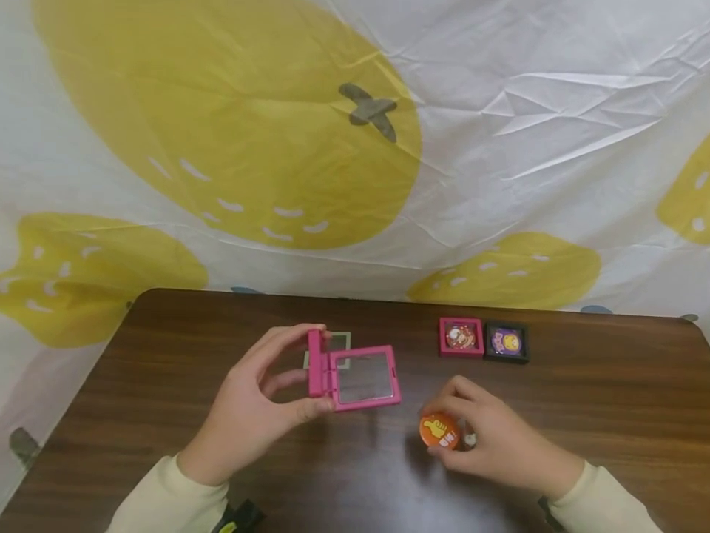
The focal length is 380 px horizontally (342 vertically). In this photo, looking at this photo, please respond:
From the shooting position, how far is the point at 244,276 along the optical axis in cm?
64.8

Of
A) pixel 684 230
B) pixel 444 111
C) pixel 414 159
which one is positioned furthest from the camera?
pixel 684 230

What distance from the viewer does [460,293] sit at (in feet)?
2.002

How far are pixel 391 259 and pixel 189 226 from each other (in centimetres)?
26.2

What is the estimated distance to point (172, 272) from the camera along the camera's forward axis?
636 mm

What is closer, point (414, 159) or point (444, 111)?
point (444, 111)

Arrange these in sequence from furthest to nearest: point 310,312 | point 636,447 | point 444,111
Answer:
point 310,312 > point 636,447 > point 444,111

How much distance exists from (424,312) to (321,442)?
0.273m

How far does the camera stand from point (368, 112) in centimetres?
31.6

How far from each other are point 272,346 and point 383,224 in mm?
189

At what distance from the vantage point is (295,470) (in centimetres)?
51.0

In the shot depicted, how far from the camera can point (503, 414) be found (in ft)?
1.216

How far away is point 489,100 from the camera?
0.305 meters

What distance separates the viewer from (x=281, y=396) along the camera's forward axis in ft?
1.328

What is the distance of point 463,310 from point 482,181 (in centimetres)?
32.7

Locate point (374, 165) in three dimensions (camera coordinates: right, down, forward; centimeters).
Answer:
(1.9, -10.6, 36.2)

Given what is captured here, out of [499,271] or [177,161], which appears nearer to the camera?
[177,161]

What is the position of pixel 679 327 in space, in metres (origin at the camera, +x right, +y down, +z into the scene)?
(0.586, 0.123, 0.617)

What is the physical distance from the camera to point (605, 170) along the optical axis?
365mm

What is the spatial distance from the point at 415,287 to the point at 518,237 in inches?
7.55

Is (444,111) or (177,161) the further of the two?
(177,161)

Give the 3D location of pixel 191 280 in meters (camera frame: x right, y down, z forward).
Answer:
(-0.265, 0.026, 0.665)

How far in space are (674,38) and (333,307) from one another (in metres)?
0.597
